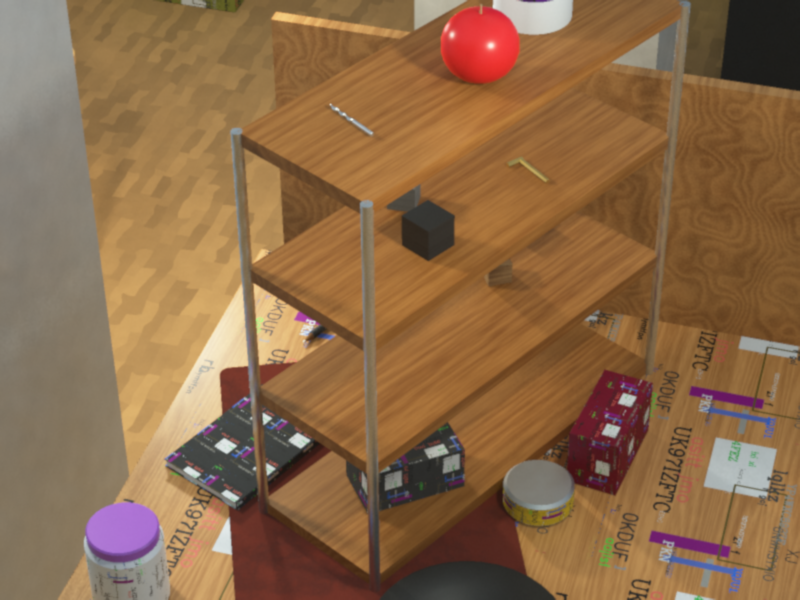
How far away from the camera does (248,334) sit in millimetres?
2138

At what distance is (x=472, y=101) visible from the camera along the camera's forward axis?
6.603ft

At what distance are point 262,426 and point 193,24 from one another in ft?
7.660

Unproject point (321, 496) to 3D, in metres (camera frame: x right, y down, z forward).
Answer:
(-0.094, 0.236, 2.314)

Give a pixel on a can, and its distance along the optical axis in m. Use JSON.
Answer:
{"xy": [538, 492], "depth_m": 2.291}

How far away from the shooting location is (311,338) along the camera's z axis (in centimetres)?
255.9

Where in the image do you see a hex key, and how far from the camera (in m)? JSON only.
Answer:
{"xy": [528, 167], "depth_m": 2.219}

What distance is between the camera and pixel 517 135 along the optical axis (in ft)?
7.470

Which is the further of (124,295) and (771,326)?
(124,295)

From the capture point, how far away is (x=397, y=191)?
6.248 ft

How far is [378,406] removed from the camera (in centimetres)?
217.4

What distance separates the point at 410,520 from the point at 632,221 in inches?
23.74

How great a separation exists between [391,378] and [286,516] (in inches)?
8.76

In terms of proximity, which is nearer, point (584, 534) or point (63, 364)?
point (584, 534)

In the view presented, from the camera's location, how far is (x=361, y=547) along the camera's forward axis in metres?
2.248

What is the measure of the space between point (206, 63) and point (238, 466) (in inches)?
81.30

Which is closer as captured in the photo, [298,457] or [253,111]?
[298,457]

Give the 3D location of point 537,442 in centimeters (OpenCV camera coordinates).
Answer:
(17.0, 17.6, 238.4)

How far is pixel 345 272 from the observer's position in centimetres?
207.7
